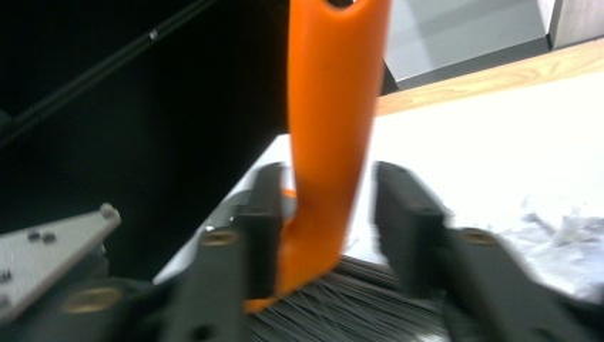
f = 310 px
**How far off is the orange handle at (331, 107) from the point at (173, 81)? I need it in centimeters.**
93.5 cm.

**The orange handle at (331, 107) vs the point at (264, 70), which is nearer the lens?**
The orange handle at (331, 107).

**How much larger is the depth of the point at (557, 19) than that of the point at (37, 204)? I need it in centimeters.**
67.6 cm.

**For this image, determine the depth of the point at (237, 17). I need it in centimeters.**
104.0 cm.

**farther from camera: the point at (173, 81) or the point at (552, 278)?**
The point at (173, 81).

